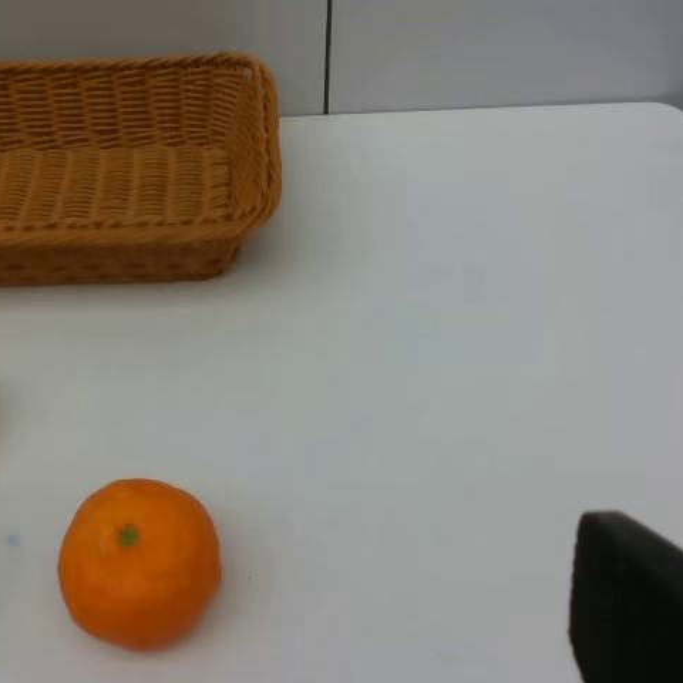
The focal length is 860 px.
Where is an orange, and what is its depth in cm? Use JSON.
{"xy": [140, 555], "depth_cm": 36.3}
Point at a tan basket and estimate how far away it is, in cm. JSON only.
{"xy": [133, 170], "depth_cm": 61.9}
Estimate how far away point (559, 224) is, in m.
0.573
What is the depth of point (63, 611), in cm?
40.6
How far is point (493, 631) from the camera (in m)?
0.393
